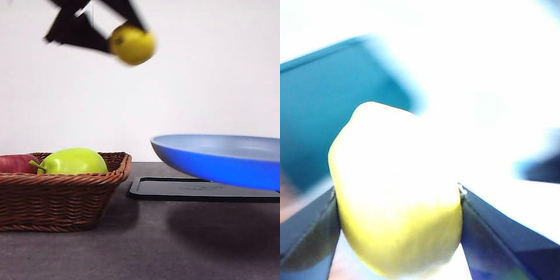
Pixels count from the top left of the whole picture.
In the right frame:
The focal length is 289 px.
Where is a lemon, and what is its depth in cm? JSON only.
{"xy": [397, 217], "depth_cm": 10.0}
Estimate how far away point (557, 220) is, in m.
0.462
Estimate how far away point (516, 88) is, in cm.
57.2
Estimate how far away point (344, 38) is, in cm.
45.7
